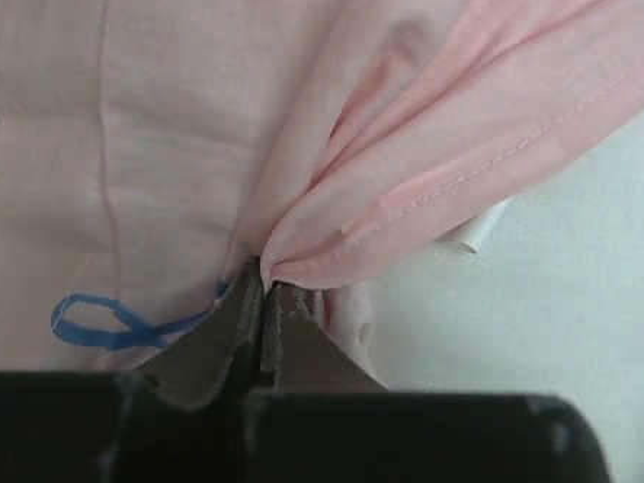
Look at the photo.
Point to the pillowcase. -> (412, 149)
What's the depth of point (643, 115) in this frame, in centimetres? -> roughly 13 centimetres
